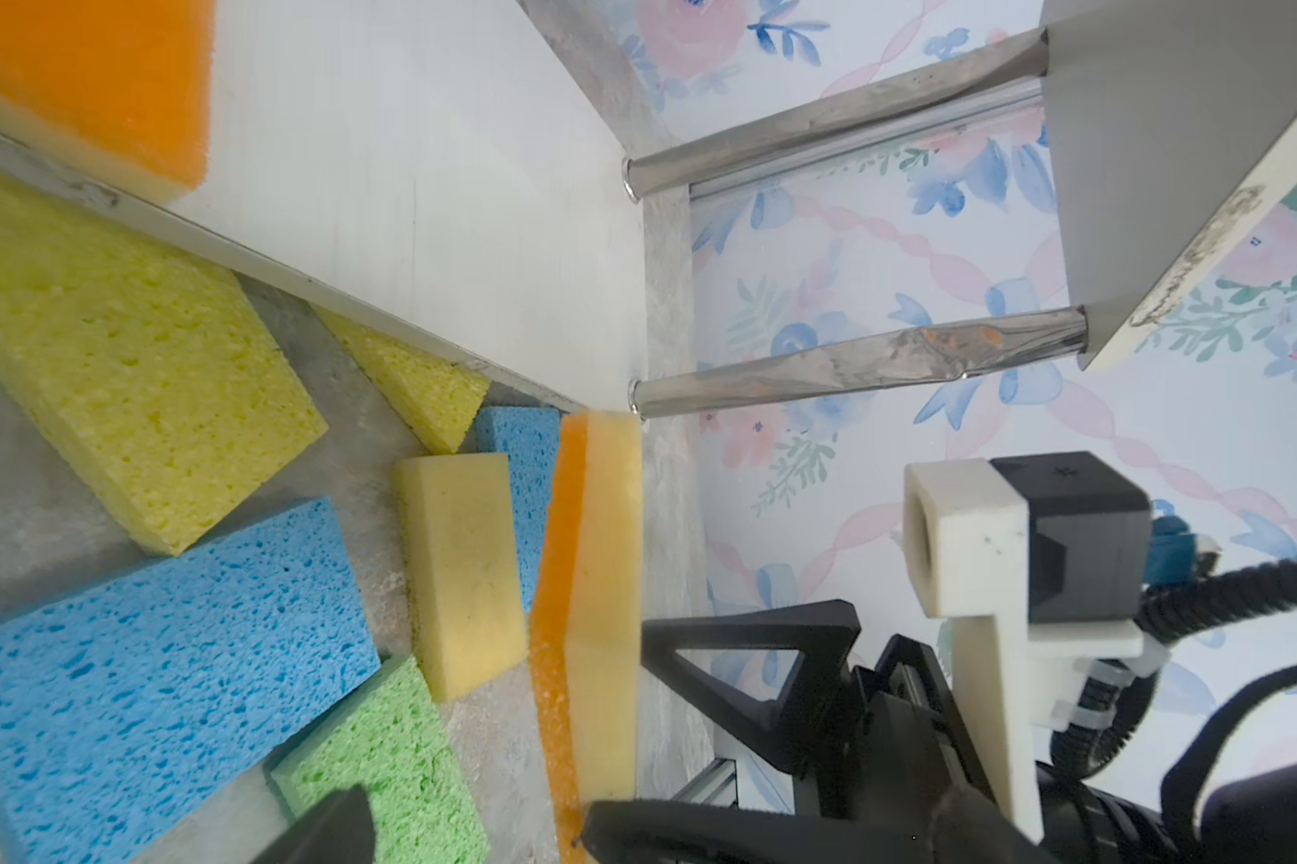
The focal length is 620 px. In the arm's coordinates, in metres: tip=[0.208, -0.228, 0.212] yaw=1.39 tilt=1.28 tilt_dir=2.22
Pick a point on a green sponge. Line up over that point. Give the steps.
Green sponge: pixel (381, 744)
Where the gripper would land: (26, 756)
Error right in the picture ≈ 0.121 m
Error up in the picture ≈ -0.007 m
Picture right, in the arm's axes = (cos(yaw), sin(yaw)) = (cos(1.39), sin(1.39)) = (0.180, 0.984)
Picture up, in the arm's axes = (-sin(yaw), cos(yaw)) = (-0.984, 0.180)
Move = error right * picture right + error up * picture up = 0.121 * (0.180, 0.984) + (-0.007) * (-0.984, 0.180) = (0.029, 0.118) m
Target = tip + move = (0.208, -0.228) + (0.029, 0.118) = (0.237, -0.110) m
Distance to move = sqrt(0.029^2 + 0.118^2) = 0.122 m
Lined up already (within 0.02 m)? 0.122 >= 0.02, so no
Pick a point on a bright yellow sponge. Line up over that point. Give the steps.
Bright yellow sponge: pixel (117, 331)
Where the gripper would land: (26, 756)
Error right in the picture ≈ -0.007 m, ignoring height (the point only appears right of the landing spot because of the viewpoint)
Error up in the picture ≈ 0.116 m
Picture right, in the arm's axes = (cos(yaw), sin(yaw)) = (cos(1.39), sin(1.39)) = (0.180, 0.984)
Picture up, in the arm's axes = (-sin(yaw), cos(yaw)) = (-0.984, 0.180)
Move = error right * picture right + error up * picture up = -0.007 * (0.180, 0.984) + 0.116 * (-0.984, 0.180) = (-0.115, 0.014) m
Target = tip + move = (0.208, -0.228) + (-0.115, 0.014) = (0.093, -0.214) m
Distance to move = sqrt((-0.115)^2 + 0.014^2) = 0.116 m
Lined up already (within 0.02 m)? 0.116 >= 0.02, so no
